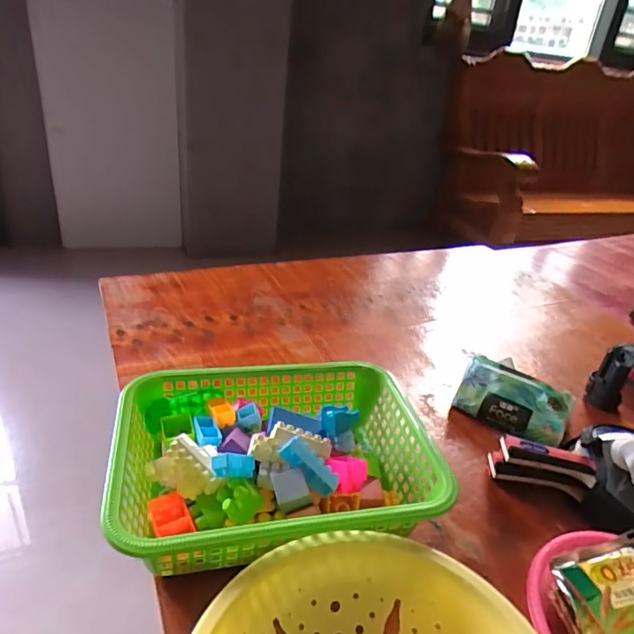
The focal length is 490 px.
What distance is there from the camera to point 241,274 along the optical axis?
0.931 metres

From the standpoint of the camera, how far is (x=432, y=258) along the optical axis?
3.958ft

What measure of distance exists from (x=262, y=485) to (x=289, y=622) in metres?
0.113

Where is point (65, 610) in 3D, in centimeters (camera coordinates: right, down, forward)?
(-46.5, 54.3, 90.3)

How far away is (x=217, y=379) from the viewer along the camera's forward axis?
0.557 metres

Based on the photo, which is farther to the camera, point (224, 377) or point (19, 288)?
point (19, 288)

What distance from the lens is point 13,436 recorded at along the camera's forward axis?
1.371m

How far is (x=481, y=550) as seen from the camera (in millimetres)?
477

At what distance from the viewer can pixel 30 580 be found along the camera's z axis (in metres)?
0.948

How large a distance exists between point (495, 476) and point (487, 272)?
87.9 centimetres

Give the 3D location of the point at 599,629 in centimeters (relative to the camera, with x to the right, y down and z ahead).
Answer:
(21.1, 23.2, 36.6)

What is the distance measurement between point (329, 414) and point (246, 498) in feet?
0.390

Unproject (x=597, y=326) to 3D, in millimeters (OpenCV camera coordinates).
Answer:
(539, 19, 947)

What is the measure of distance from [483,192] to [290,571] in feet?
8.409

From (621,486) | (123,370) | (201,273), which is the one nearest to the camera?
(621,486)

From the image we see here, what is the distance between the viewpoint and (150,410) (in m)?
0.516

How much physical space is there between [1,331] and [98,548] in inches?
43.16

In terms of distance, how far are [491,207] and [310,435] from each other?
247.5 cm

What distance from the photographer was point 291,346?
747 mm

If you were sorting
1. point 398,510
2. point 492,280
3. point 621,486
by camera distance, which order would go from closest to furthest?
point 398,510 < point 621,486 < point 492,280

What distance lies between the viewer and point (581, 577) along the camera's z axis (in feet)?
1.305

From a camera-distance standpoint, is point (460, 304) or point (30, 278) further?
point (30, 278)

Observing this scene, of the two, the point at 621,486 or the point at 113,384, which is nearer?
the point at 621,486
